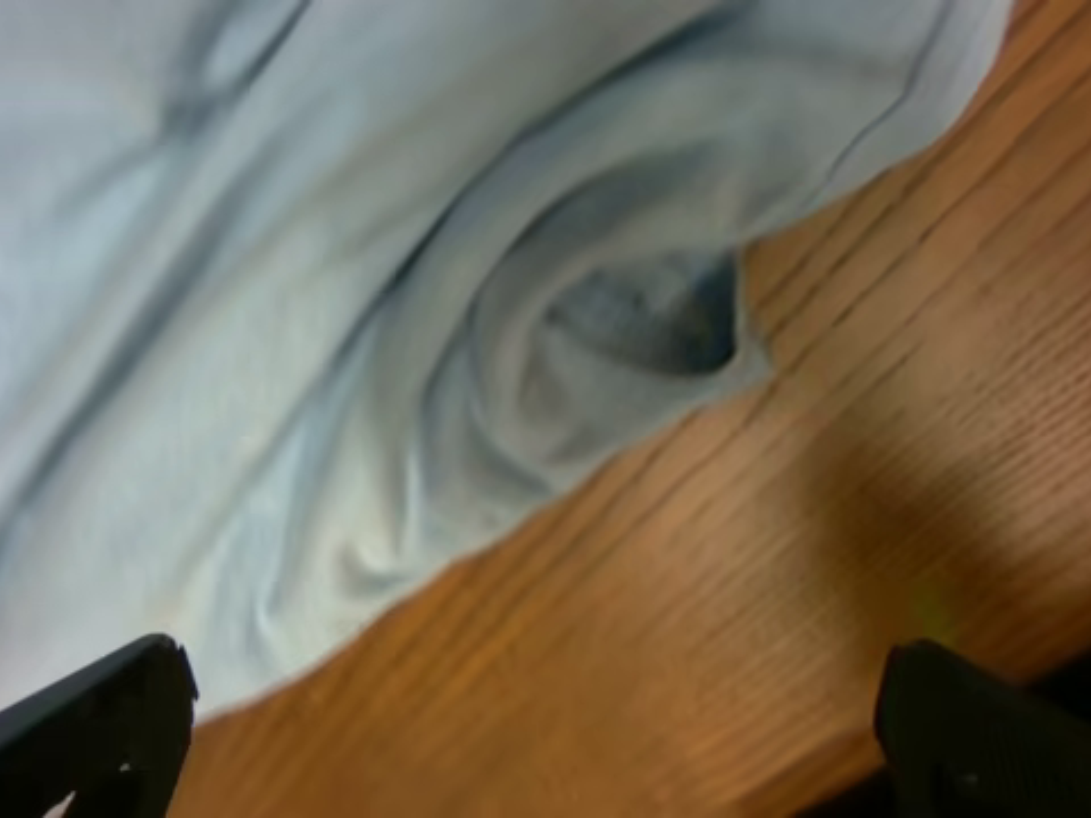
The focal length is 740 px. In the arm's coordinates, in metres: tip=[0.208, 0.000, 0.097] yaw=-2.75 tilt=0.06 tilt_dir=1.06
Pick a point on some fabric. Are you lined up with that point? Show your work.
Fabric: pixel (276, 273)
Going straight down, the gripper lands at: (555, 381)
Gap right in the image ≈ -0.063 m
Gap up in the image ≈ 0.025 m
Image right, in the arm's axes = (cos(yaw), sin(yaw)) = (cos(-2.75), sin(-2.75)) = (-0.924, -0.382)
Image up, in the arm's axes = (-sin(yaw), cos(yaw)) = (0.382, -0.924)
Move = gap right * image right + gap up * image up = -0.063 * (-0.924, -0.382) + 0.025 * (0.382, -0.924) = (0.068, 0.001) m
Goal = tip + move = (0.208, 0.000) + (0.068, 0.001) = (0.276, 0.001) m
Distance to move = sqrt(0.068^2 + 0.001^2) = 0.068 m
Lined up (within 0.02 m)? 0.068 >= 0.02, so no
